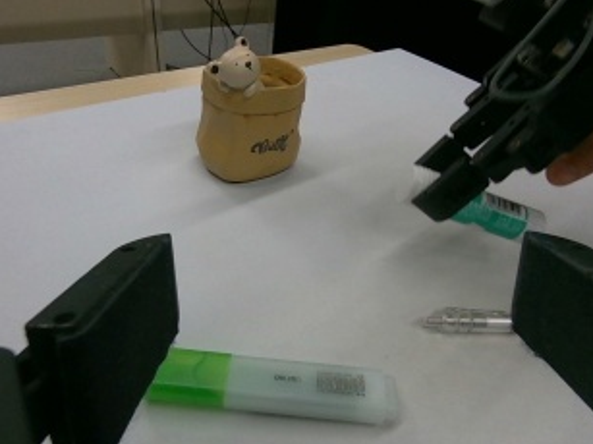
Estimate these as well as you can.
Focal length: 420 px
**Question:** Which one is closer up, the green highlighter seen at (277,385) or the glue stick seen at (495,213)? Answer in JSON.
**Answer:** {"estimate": "green highlighter"}

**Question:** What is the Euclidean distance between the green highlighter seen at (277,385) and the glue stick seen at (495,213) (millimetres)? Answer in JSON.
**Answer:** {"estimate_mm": 167}

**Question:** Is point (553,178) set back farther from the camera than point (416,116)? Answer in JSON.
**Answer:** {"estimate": false}

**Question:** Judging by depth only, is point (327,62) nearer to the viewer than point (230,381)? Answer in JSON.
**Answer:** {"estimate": false}

